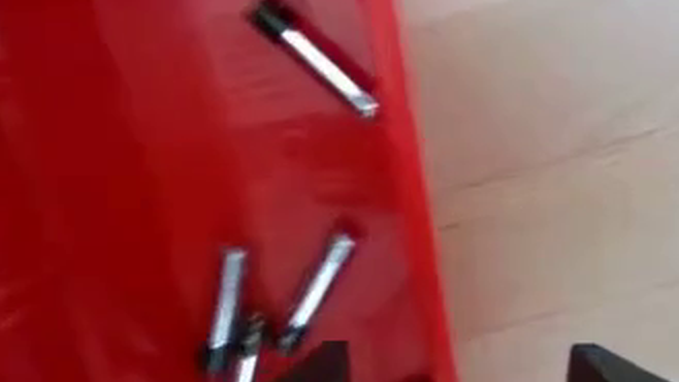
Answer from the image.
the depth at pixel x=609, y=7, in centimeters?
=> approx. 18.4 cm
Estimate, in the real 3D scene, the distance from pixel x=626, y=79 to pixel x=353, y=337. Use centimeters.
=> approx. 11.2 cm
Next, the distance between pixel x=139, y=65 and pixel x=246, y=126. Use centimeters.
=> approx. 3.6 cm
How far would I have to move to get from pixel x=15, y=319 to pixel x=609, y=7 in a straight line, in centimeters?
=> approx. 17.1 cm
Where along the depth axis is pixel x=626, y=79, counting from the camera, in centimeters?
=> approx. 18.7 cm
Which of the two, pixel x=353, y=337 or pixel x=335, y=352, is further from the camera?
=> pixel x=353, y=337
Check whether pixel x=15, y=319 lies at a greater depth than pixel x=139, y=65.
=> no
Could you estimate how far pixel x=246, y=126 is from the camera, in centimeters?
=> approx. 20.4 cm
